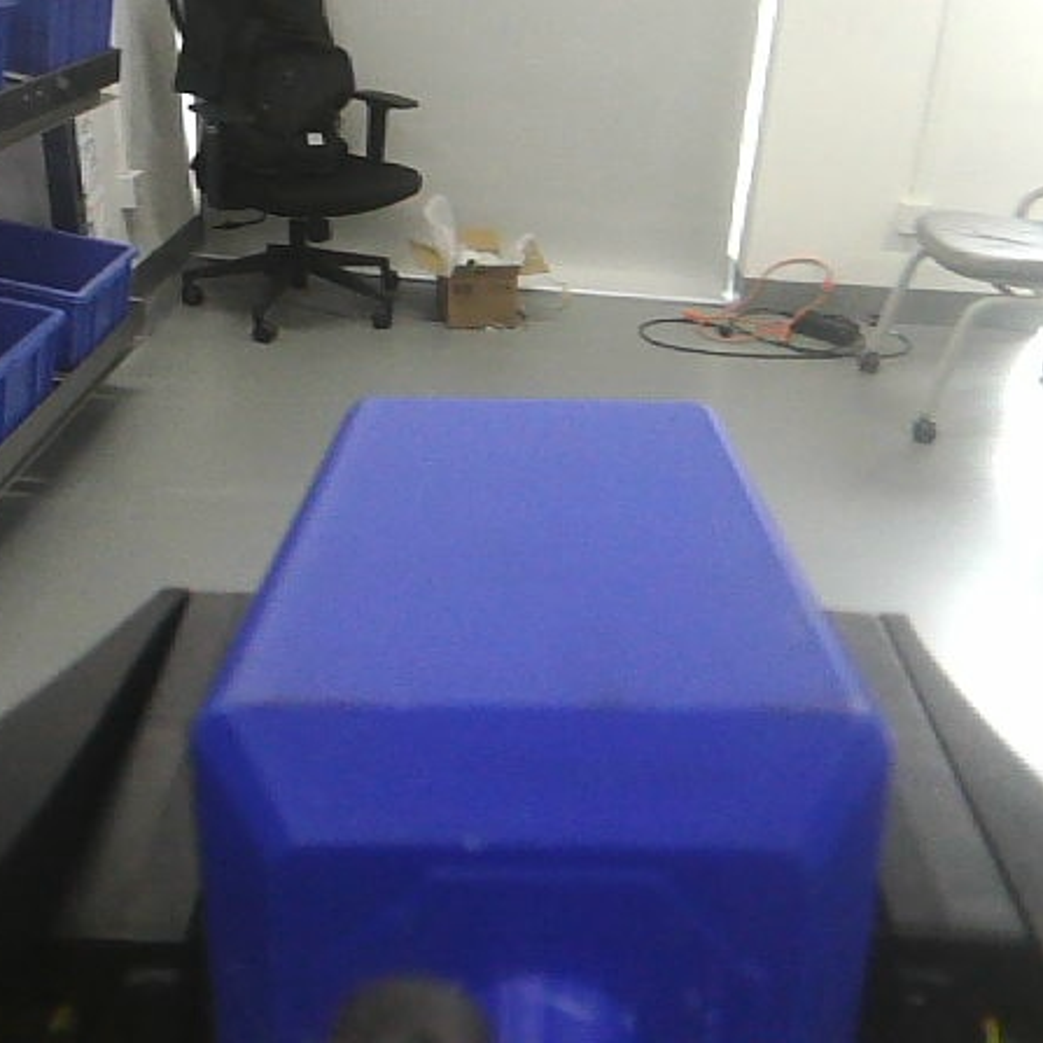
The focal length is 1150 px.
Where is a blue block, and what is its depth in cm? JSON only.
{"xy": [537, 600], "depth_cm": 8.4}
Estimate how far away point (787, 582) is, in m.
0.087
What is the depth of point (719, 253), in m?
3.431
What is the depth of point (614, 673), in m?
0.076
